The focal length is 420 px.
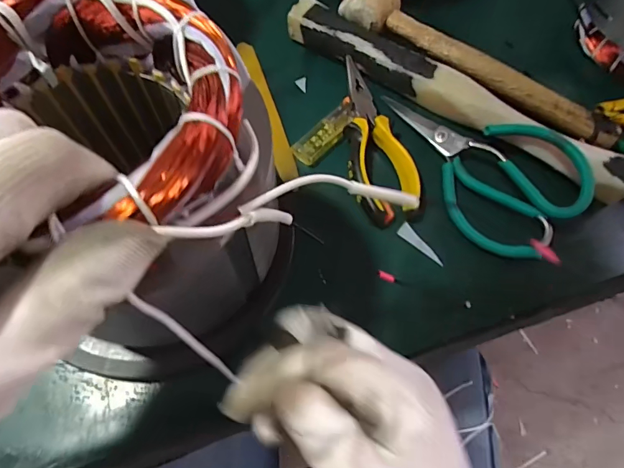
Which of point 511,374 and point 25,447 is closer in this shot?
point 25,447

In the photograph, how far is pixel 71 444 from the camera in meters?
0.262

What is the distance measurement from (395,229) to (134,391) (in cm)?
21.8

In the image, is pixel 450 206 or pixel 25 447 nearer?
pixel 25 447

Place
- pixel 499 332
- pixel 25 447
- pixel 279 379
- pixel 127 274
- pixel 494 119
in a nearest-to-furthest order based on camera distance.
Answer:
pixel 127 274 → pixel 279 379 → pixel 25 447 → pixel 499 332 → pixel 494 119

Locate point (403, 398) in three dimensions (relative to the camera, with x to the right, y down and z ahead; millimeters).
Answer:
(38, 68, 170)

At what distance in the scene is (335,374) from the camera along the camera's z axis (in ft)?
0.552

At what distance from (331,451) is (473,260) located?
20.4cm

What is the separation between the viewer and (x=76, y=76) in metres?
0.208

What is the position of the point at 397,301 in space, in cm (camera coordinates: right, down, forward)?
(6.2, 4.9, 30.2)

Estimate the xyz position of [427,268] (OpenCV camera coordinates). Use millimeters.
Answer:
(88, 26, 316)

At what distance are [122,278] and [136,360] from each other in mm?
171

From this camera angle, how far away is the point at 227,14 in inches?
16.20

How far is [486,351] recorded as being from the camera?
1080 millimetres

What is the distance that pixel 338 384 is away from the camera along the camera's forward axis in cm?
16.8

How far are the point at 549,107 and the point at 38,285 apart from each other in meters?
0.383

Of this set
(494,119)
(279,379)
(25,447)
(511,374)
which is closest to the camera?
(279,379)

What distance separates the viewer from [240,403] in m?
0.173

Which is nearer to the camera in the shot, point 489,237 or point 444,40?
point 489,237

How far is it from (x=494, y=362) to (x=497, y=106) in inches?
36.14

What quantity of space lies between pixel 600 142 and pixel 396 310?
0.228 meters

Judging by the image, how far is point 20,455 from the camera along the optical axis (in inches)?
10.14

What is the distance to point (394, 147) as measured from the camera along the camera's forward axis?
13.44 inches
